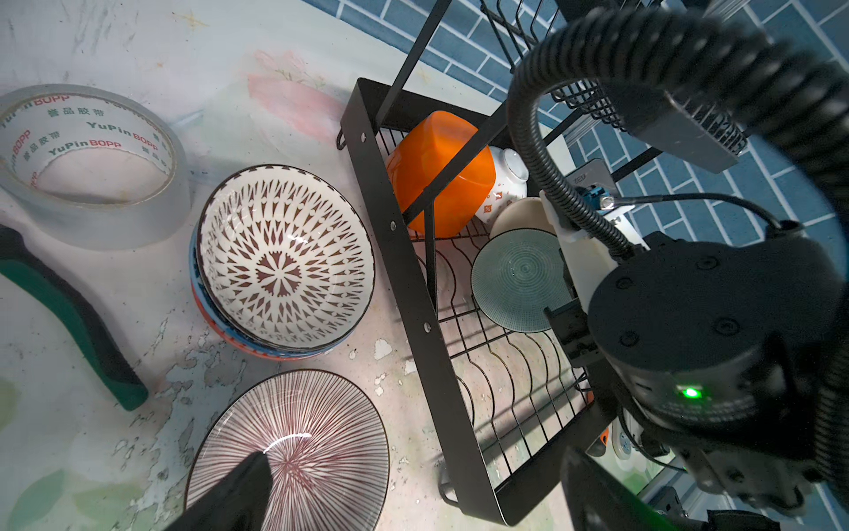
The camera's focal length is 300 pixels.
[request] State the position of the tape roll relative to the fingertips of the gripper as x, y, z values in centimetres, with the camera axes being x right, y down, z forward.
[reply] (-23.9, -13.6, 12.9)
